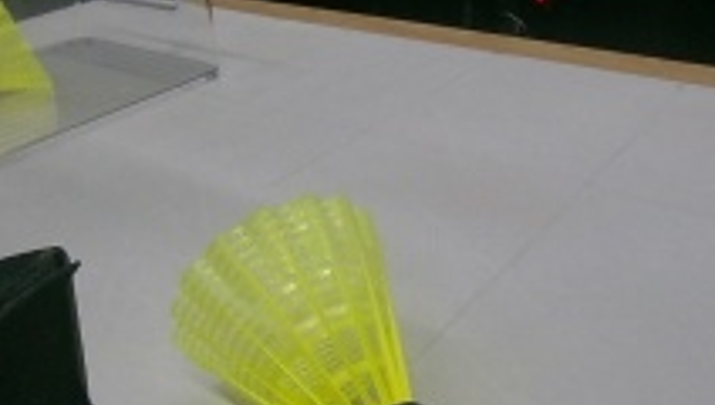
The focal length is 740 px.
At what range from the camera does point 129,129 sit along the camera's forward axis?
1.298 feet

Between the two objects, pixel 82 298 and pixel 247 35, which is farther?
pixel 247 35

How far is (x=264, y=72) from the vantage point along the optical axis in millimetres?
471

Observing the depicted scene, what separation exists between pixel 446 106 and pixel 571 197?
0.378 ft

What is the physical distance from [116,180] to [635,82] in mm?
290

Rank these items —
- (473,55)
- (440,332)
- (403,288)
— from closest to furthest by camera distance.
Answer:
(440,332) → (403,288) → (473,55)

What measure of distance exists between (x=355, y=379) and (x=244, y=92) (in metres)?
0.29

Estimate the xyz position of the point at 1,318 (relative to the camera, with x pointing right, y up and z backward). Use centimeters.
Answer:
(-3.4, -1.1, -7.1)

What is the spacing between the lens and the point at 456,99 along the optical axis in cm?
41.4

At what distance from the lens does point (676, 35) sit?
117.8cm

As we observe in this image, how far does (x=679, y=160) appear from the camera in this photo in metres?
0.33

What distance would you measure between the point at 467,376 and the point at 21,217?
0.681 feet

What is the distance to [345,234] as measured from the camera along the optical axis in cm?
19.1

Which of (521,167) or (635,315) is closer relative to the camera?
(635,315)

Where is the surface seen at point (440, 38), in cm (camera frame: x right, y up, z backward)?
(5.9, 11.4, -52.3)

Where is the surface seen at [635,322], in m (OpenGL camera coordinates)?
(0.091, -0.039, -0.235)

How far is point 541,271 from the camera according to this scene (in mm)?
263

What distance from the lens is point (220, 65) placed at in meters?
0.48

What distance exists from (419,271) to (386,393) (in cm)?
9.7

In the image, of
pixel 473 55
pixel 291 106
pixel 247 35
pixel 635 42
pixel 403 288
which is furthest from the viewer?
pixel 635 42

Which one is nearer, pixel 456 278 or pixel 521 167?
pixel 456 278

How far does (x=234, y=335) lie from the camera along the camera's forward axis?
182 millimetres

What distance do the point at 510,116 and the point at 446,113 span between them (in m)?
0.03
